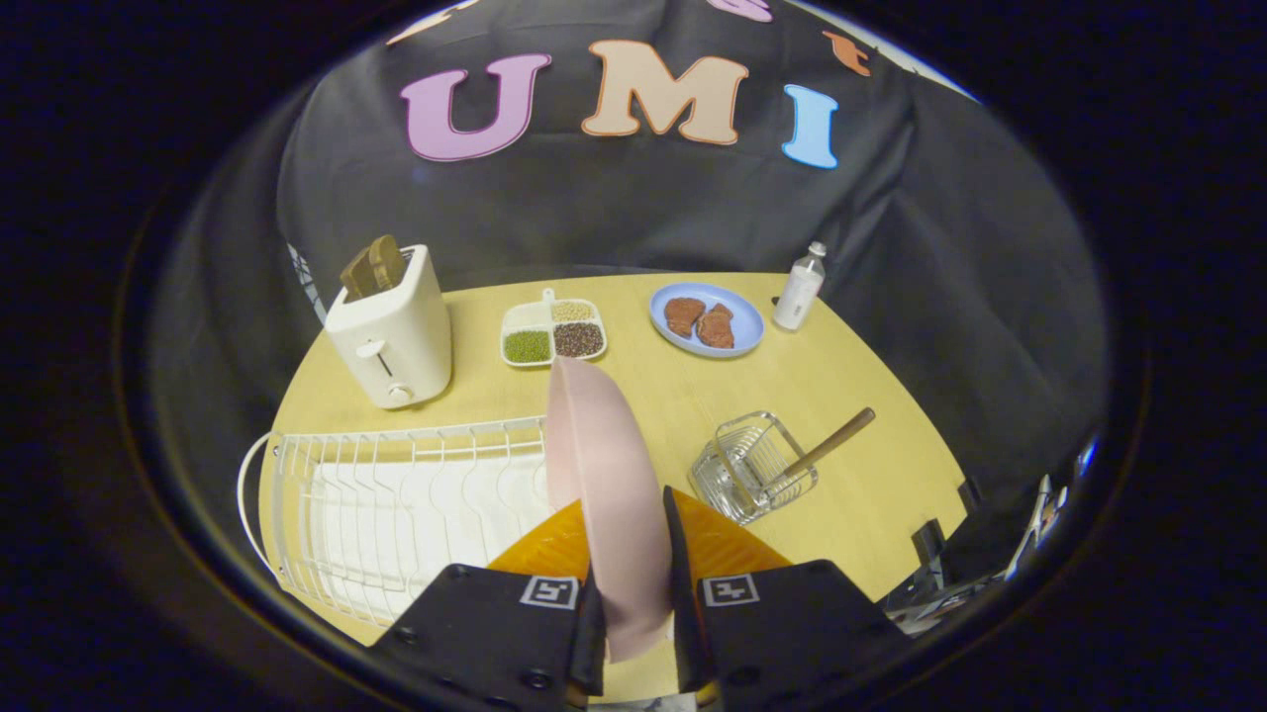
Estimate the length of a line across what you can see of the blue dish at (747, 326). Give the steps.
Physical size ≈ 21.5 cm
Edges: (649, 301), (761, 338)
Size in pixels = √((761 - 649)² + (338 - 301)²) = 118 px
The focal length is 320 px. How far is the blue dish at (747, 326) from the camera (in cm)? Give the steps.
Distance from the camera = focal length × physical size / size in pixels = 320 × 21.5 / 118 = 58.3 cm
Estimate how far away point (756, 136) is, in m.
0.549
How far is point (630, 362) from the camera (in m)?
0.470
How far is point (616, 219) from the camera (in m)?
0.671
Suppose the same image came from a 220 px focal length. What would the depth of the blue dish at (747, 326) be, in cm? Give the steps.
Distance from the camera = focal length × physical size / size in pixels = 220 × 21.5 / 118 = 40.1 cm
